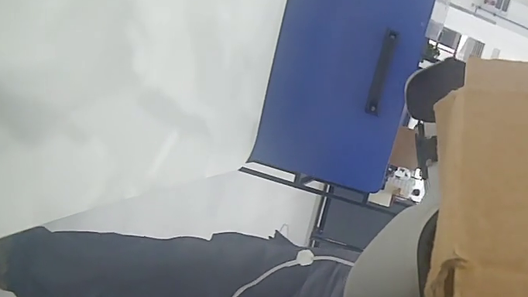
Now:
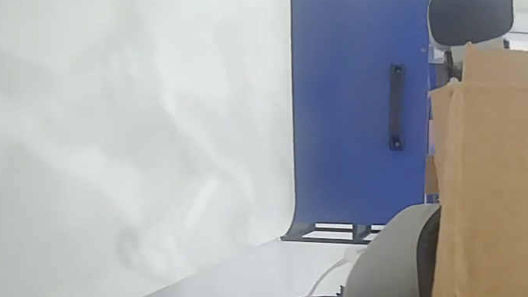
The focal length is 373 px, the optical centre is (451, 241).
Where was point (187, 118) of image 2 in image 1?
[175, 36]
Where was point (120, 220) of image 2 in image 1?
[88, 129]
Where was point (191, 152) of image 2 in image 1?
[170, 71]
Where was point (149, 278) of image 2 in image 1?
[103, 192]
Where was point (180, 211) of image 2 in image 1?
[146, 130]
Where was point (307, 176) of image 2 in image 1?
[273, 116]
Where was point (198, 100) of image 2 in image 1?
[190, 19]
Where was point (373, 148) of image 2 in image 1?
[348, 107]
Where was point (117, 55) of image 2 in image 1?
out of view
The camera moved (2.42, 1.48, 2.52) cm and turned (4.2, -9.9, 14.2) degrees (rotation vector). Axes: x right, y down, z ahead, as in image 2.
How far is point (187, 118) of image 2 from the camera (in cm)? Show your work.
In image 1: (175, 36)
Lens distortion: too large to triangulate
Depth by eye ≈ 30.9 cm
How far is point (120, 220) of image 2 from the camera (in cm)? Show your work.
In image 1: (88, 129)
Lens distortion: too large to triangulate
Depth by eye ≈ 24.5 cm
